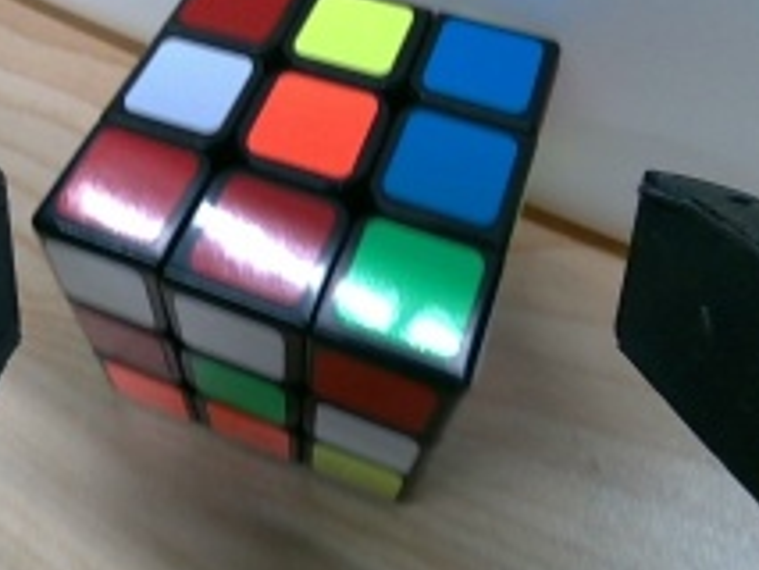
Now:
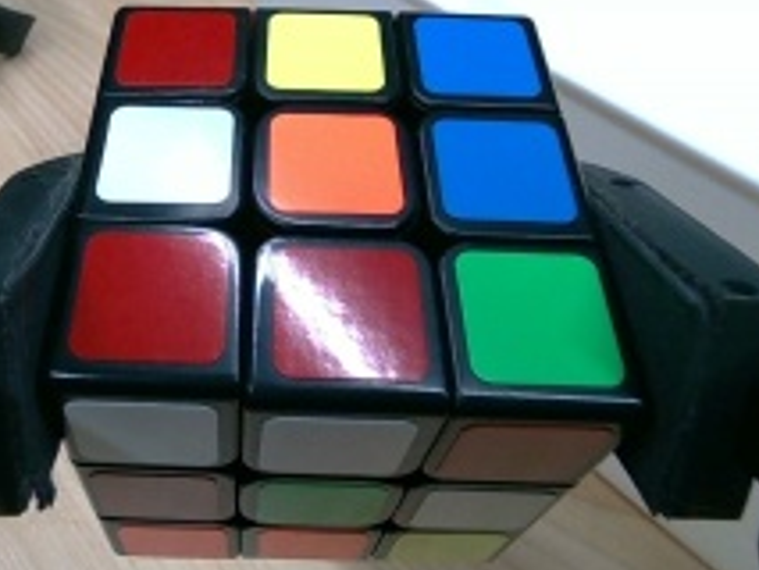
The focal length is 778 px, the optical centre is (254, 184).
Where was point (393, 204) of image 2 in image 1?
moved
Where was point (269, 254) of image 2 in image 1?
moved
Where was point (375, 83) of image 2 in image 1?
moved
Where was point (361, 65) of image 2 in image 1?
moved
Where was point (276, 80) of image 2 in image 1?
moved
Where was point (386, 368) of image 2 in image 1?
moved
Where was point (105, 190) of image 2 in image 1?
moved
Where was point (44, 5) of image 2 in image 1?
out of view
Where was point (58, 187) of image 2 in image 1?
on the gripper
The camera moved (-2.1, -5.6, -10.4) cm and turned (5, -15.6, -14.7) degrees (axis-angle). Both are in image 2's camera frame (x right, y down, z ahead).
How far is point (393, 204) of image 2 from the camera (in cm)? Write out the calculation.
In image 1: it moved, so can't triangulate
Depth: about 8.7 cm
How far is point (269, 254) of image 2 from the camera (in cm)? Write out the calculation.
In image 1: it moved, so can't triangulate
Depth: about 8.4 cm
